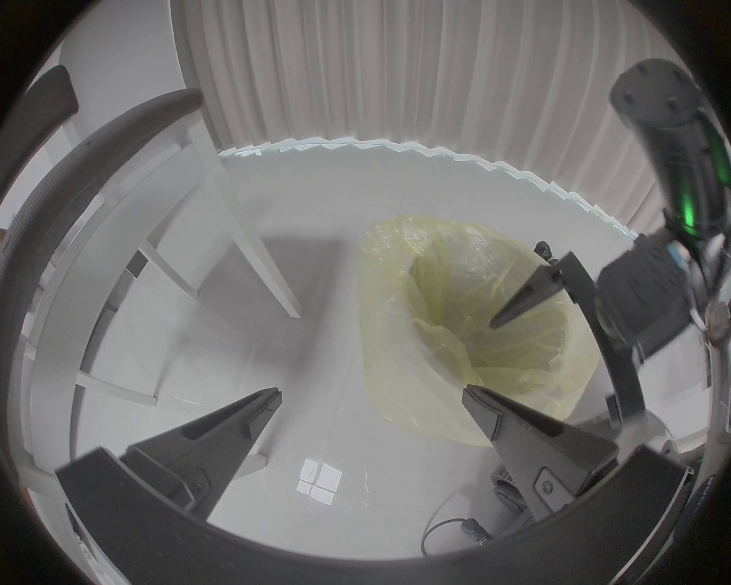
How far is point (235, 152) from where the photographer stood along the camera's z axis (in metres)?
1.259

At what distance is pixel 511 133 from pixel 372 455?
1471mm

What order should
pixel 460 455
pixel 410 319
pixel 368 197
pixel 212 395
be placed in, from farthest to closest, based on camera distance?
pixel 368 197 → pixel 212 395 → pixel 460 455 → pixel 410 319

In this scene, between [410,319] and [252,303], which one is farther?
[252,303]

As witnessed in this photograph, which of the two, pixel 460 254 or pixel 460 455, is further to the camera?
pixel 460 455

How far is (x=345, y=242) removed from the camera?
0.580 meters

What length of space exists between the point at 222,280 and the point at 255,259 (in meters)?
0.368

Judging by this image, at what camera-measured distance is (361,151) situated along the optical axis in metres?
1.016

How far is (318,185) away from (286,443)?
896 millimetres

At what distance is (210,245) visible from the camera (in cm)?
61.5

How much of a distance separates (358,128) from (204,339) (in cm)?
131.4

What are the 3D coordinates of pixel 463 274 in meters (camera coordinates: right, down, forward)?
(0.139, -0.026, 0.264)

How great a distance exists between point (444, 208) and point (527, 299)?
647 mm

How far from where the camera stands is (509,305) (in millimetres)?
146

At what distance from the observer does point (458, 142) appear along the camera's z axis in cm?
88.9

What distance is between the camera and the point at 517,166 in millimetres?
874

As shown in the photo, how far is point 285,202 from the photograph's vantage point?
0.729 metres

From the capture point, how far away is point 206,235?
654 mm

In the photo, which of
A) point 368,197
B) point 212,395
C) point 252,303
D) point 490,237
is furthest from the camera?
point 368,197

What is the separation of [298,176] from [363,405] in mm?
989

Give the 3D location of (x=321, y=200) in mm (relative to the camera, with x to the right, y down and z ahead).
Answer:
(-174, -356, 714)

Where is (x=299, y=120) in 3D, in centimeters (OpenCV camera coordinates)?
(-44.0, -113.2, 100.5)

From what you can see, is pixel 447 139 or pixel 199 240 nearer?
pixel 199 240
